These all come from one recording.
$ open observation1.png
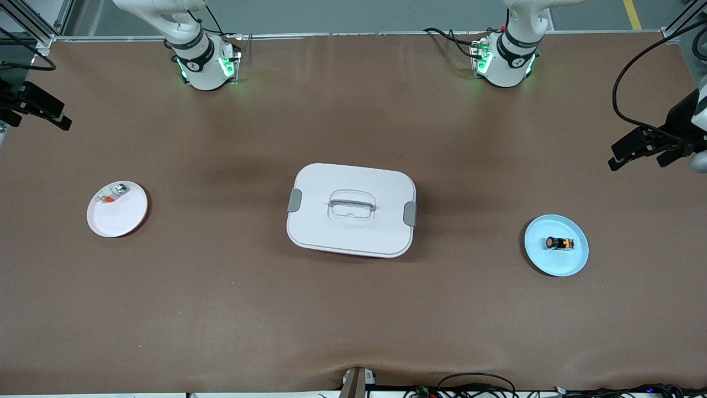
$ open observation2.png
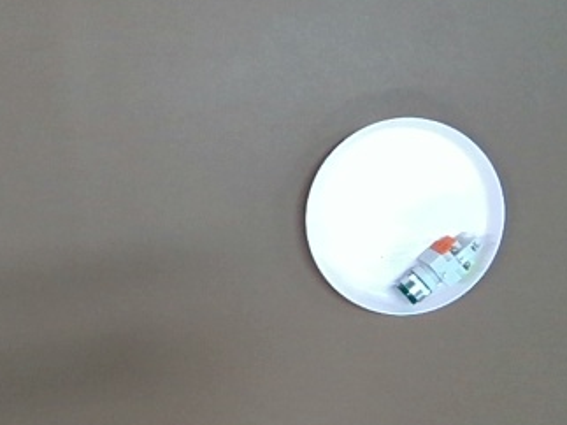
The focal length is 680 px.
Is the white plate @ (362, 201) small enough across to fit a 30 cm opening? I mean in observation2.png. Yes
